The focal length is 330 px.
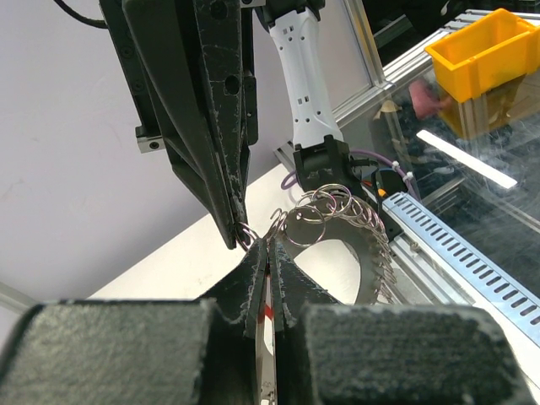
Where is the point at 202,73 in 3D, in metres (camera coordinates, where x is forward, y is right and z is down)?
(0.160, -0.033, -0.064)

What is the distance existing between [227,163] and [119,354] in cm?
13.8

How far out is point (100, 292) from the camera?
2.533ft

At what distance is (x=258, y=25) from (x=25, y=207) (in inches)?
23.83

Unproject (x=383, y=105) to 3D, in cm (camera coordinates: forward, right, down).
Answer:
(71.4, 24.5, -21.6)

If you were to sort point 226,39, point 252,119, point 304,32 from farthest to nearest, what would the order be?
point 304,32
point 252,119
point 226,39

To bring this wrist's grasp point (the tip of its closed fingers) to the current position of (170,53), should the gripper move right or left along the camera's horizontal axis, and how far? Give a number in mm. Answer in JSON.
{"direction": "left", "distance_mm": 46}

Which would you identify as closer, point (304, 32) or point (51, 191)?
point (304, 32)

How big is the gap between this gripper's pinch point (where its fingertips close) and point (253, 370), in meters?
0.09

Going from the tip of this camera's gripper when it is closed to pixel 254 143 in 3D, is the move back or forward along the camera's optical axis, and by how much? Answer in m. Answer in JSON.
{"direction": "forward", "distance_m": 0.075}

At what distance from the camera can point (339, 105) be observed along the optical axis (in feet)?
2.58

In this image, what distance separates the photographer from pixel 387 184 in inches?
22.11

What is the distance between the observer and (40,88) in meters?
0.58

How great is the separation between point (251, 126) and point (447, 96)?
0.57 meters

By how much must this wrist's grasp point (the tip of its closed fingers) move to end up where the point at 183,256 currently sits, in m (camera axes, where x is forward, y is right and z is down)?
(0.553, -0.185, 0.091)

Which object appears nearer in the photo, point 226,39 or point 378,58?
point 226,39

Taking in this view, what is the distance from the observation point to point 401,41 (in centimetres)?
202.1

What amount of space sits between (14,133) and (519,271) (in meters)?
0.82

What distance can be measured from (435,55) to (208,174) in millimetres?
619

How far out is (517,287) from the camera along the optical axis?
0.36 m

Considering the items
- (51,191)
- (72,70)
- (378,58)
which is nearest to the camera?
(72,70)

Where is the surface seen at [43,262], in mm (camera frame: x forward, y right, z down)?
(765, -530, 133)

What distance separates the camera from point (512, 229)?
406mm

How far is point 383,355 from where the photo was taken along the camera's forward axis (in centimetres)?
3.1

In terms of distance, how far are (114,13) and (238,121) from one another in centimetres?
7.3

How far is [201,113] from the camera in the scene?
0.532 feet

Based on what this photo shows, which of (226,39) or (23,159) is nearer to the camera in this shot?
(226,39)
